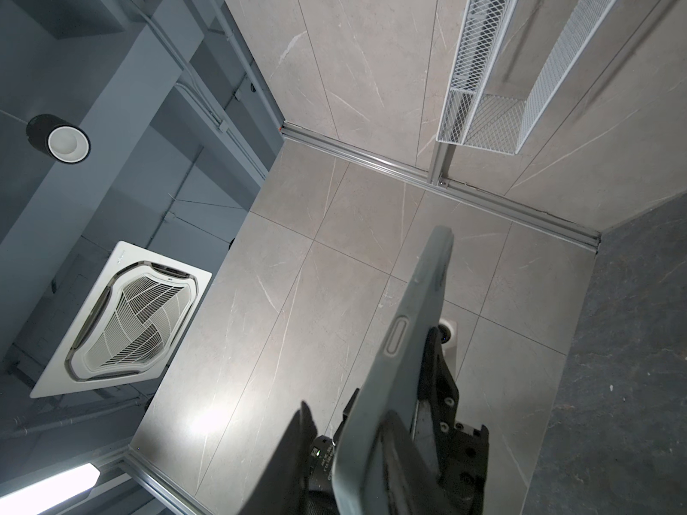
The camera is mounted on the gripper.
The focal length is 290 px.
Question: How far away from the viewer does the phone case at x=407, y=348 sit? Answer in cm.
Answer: 11.5 centimetres.

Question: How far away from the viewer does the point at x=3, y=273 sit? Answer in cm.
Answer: 150.9 centimetres.

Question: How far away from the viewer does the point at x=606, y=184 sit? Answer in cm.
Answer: 57.8 centimetres.

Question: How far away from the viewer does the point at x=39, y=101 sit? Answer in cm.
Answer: 169.9 centimetres.

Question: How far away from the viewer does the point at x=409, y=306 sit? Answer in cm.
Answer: 13.1 centimetres.

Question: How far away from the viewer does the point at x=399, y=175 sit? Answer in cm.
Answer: 86.2 centimetres.

